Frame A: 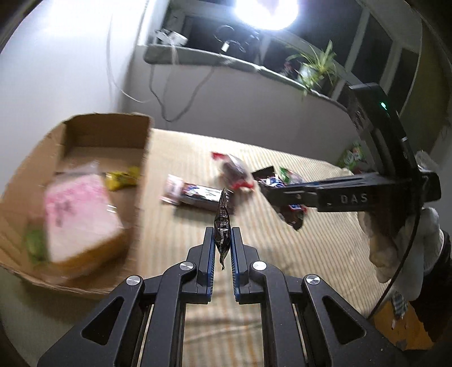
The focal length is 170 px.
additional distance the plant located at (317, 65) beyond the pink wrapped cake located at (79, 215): 16.7 inches.
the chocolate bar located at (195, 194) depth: 8.2 inches.
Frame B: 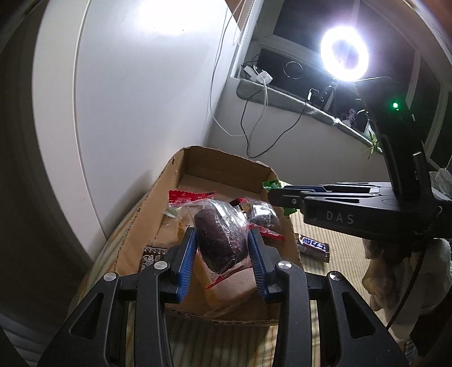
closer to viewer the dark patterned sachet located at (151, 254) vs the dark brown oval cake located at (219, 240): The dark brown oval cake.
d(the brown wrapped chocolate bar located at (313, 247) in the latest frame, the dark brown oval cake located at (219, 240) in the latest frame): 8.2 inches.
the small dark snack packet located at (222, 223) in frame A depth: 4.5 inches.
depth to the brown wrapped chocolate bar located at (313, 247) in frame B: 9.3 inches.
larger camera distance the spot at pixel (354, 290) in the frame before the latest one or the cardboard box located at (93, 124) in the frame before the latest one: The cardboard box located at (93, 124) in the frame before the latest one.
